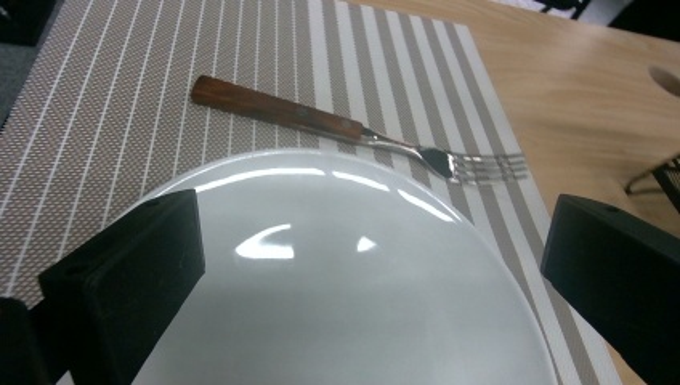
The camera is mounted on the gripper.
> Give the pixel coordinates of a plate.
<345, 313>
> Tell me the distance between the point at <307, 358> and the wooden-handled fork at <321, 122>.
about 4.9 in
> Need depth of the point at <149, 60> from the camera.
about 8.1 in
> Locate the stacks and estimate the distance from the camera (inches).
stacks not found
